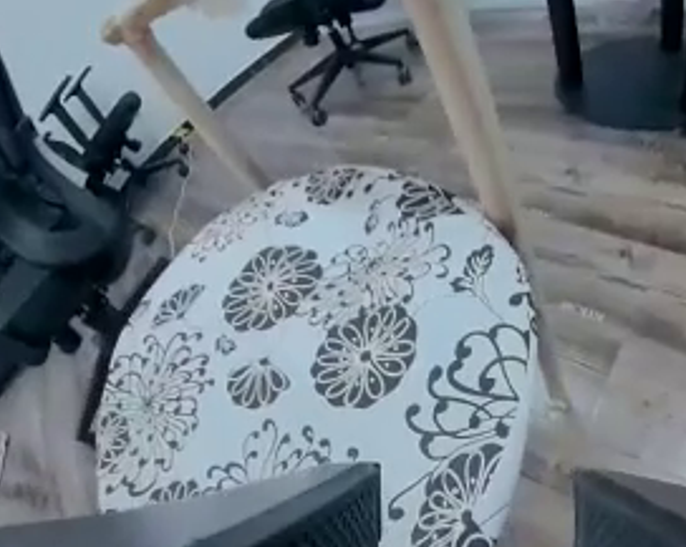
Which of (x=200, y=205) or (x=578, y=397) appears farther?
(x=200, y=205)

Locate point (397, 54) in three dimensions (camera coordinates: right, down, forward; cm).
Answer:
(20.5, -104.8, 169.9)

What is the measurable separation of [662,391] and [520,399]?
491 millimetres

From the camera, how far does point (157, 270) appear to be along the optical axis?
1369mm

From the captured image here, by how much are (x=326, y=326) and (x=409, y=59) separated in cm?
170.2

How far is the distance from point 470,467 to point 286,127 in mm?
1804

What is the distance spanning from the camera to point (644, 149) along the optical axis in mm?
708

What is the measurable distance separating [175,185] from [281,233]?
6.369 feet

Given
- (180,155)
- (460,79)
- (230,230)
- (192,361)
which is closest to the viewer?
(460,79)

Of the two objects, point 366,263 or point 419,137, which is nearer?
point 366,263

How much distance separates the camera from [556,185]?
2.599 feet

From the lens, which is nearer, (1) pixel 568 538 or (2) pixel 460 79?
(2) pixel 460 79

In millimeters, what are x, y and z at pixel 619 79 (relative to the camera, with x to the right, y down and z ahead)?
(772, -605, 863)

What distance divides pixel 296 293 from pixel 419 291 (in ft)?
0.361

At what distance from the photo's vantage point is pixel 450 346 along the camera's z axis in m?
0.217

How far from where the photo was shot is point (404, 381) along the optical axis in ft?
0.728

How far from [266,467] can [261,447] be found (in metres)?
0.015

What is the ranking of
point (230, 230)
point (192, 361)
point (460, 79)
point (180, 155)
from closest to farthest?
1. point (460, 79)
2. point (192, 361)
3. point (230, 230)
4. point (180, 155)

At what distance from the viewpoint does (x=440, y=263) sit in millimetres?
256

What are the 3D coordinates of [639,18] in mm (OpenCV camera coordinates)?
(1057, -1037, 1022)

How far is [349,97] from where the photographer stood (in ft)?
5.388

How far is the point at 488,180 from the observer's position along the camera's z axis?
0.226m

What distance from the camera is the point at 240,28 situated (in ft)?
8.132
